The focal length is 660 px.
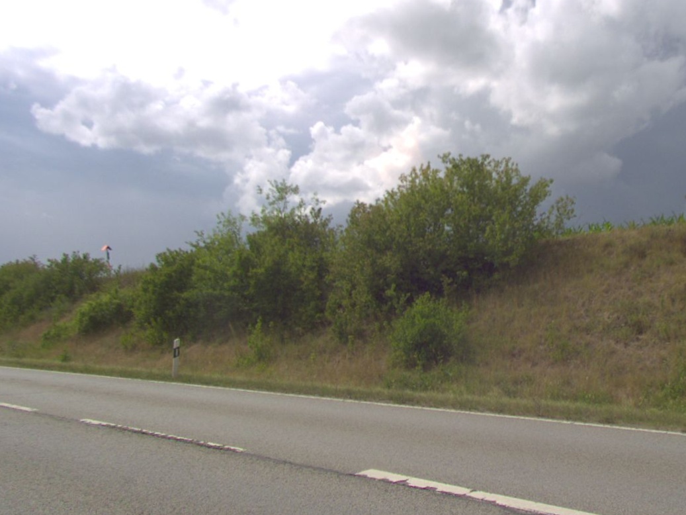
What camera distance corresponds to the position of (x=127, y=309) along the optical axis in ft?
97.7

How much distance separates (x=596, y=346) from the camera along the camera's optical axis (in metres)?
13.3

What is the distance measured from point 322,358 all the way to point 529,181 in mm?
7660

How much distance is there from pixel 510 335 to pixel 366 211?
8.33m

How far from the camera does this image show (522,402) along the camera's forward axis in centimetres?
1033

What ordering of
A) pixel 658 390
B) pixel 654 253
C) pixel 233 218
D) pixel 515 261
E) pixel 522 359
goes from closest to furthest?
pixel 658 390
pixel 522 359
pixel 654 253
pixel 515 261
pixel 233 218

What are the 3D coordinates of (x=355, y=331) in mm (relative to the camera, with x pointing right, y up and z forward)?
(395, -2053, 18788)

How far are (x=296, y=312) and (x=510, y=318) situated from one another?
784 cm

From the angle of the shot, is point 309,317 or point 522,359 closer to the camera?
point 522,359

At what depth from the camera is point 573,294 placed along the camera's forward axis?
51.5ft

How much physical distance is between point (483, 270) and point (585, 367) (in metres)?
6.12

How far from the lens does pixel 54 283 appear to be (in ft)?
132

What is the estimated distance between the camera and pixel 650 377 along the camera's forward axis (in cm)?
1139

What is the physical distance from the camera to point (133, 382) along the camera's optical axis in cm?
1642

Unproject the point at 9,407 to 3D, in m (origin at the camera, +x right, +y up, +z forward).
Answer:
(-5.84, -2.59, 12.21)

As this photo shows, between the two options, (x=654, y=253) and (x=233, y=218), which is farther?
(x=233, y=218)

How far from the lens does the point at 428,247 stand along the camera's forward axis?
1847 cm

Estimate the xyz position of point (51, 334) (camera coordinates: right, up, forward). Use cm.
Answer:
(-1344, -353, 3221)

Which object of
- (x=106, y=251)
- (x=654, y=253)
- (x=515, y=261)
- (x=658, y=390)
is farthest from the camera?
(x=106, y=251)

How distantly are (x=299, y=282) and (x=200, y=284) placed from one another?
16.2 feet

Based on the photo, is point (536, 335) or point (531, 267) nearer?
point (536, 335)

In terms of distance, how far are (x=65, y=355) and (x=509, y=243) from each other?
61.3ft

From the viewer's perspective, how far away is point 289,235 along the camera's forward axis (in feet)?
82.2
